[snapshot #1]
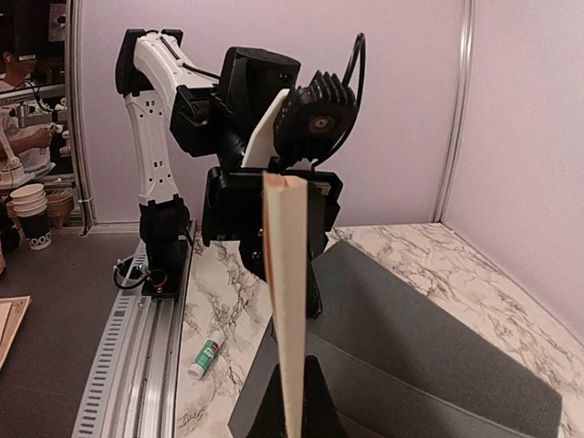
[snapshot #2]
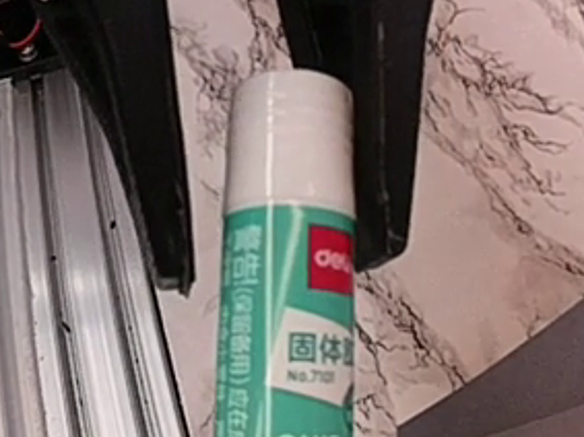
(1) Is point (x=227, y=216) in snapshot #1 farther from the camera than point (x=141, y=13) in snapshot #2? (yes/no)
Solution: Yes
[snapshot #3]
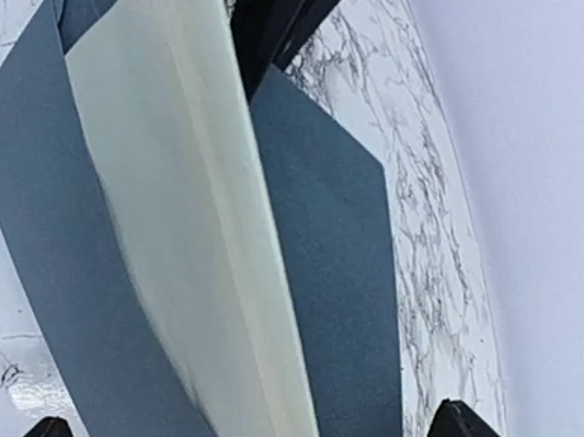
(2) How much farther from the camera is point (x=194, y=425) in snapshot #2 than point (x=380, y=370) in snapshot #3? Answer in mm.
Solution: 170 mm
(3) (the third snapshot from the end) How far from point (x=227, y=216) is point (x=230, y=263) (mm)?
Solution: ~433 mm
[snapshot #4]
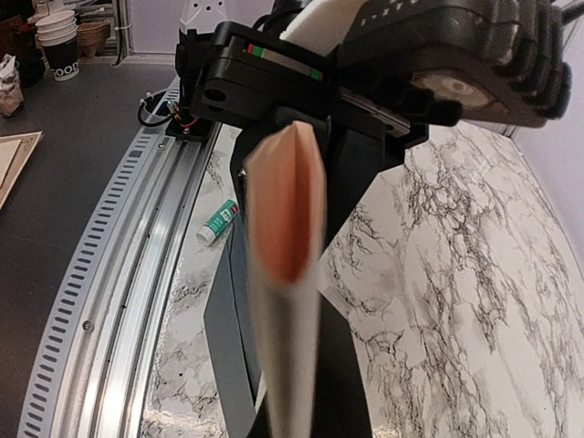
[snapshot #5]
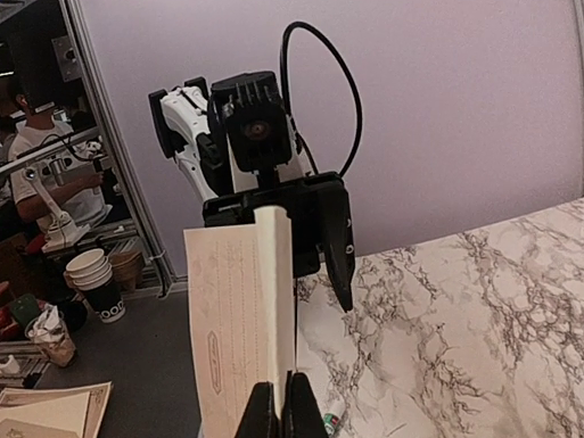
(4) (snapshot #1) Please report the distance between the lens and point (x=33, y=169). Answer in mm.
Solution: ~1184 mm
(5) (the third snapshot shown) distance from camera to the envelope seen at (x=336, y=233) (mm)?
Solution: ~120 mm
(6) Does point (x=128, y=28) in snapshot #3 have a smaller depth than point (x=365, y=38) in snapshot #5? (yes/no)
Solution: Yes
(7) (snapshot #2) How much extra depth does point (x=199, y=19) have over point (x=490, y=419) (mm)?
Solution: ~153 mm
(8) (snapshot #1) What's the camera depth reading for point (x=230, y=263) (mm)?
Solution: ~628 mm
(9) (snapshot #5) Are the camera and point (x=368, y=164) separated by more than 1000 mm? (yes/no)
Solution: No
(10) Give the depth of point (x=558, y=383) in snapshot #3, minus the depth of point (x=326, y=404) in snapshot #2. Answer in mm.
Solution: 505 mm
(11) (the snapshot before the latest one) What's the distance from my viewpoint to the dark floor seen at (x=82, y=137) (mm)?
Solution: ~426 mm
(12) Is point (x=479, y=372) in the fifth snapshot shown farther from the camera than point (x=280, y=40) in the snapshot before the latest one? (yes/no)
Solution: Yes
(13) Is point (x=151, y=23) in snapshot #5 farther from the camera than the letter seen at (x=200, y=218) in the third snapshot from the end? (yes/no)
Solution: Yes
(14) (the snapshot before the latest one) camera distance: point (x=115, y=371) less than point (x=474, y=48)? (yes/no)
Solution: No
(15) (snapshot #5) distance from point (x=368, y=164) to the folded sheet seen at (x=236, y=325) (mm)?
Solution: ~657 mm
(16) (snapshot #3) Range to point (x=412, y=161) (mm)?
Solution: ~608 mm
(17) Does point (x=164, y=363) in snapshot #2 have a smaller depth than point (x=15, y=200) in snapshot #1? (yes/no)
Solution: Yes
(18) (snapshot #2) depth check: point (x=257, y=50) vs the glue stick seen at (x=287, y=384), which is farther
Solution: Point (x=257, y=50)
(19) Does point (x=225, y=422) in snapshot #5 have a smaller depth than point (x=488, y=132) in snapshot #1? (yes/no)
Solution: Yes
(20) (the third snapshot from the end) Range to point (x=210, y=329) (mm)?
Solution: ~126 mm
